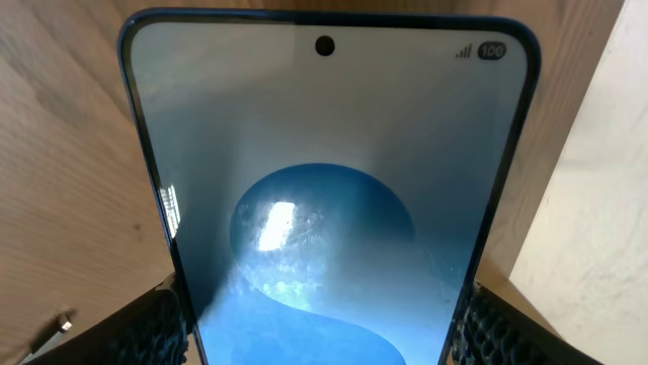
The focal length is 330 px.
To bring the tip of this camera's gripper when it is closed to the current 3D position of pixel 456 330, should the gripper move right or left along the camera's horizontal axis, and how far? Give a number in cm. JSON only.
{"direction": "right", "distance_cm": 3.6}

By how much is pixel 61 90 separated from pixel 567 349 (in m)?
0.18

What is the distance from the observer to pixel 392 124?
0.07 metres

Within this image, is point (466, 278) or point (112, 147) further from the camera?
point (112, 147)

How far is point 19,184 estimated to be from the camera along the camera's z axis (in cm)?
14.9

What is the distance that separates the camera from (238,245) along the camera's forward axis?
0.266ft

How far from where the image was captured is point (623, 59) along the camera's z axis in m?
0.28

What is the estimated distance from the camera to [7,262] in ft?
0.57

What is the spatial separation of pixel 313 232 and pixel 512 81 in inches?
2.04

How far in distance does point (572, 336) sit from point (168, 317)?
90.1cm

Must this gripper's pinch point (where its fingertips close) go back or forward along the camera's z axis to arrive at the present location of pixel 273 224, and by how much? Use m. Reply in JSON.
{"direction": "back", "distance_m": 0.018}

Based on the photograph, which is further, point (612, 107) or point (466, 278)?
point (612, 107)

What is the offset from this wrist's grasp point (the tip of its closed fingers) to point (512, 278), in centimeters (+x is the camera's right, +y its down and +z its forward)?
(47.8, 21.1, 74.2)

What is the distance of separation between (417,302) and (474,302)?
15 millimetres

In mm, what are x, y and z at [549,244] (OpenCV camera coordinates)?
(394, 110, 577)

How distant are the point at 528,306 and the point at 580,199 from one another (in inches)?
19.84

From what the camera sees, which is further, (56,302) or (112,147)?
(56,302)

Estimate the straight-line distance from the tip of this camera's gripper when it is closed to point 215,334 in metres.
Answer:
0.03

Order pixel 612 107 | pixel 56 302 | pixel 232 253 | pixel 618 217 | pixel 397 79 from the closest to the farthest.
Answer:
pixel 397 79 < pixel 232 253 < pixel 56 302 < pixel 612 107 < pixel 618 217

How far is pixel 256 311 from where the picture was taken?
9.1cm

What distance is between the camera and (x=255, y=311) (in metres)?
0.09

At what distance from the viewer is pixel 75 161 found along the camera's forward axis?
15.3 centimetres

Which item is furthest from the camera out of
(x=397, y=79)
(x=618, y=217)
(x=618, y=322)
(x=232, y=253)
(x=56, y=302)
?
(x=618, y=322)

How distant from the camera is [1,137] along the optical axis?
13.3 cm

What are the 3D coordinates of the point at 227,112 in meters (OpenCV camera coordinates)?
(-0.020, -0.014, 0.066)

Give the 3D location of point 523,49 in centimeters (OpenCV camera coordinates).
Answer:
(3.6, -2.4, 5.9)

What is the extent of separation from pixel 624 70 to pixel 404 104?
0.34 metres
